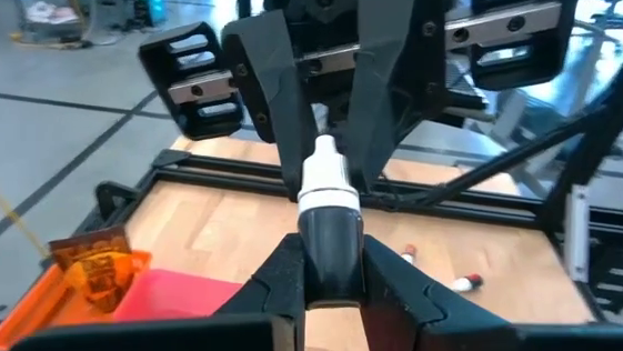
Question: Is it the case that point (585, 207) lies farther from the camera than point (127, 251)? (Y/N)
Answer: Y.

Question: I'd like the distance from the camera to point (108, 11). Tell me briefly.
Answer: Measured from the camera, point (108, 11) is 4.11 m away.

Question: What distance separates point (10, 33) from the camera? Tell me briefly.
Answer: The distance from the camera to point (10, 33) is 3.77 m.

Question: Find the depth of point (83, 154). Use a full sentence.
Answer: From where the picture was taken, point (83, 154) is about 2.14 m away.

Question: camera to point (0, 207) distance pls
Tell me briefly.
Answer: The z-distance from the camera to point (0, 207) is 1.71 m.

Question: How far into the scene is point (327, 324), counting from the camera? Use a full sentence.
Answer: From the look of it, point (327, 324) is 0.47 m from the camera.

